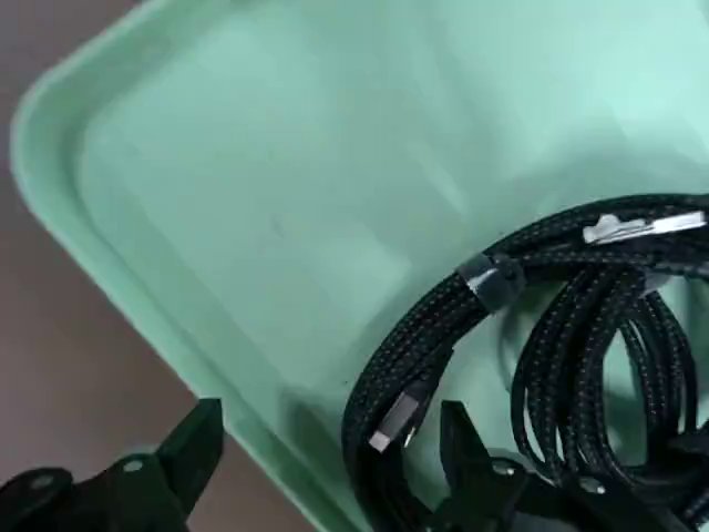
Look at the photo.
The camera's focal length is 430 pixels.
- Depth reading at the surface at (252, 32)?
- 156 mm
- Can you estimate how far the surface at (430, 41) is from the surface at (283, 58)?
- 57 mm
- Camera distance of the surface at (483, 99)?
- 172 mm
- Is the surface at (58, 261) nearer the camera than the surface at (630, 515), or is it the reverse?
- the surface at (630, 515)
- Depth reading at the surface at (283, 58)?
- 160 mm
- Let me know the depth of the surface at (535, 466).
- 178 mm
